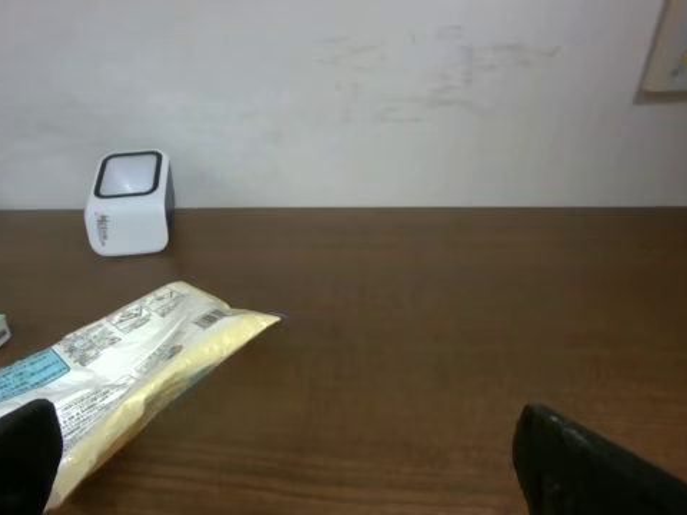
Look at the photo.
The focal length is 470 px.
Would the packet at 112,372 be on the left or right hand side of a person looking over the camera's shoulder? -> Left.
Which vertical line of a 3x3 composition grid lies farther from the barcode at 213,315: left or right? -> Right.
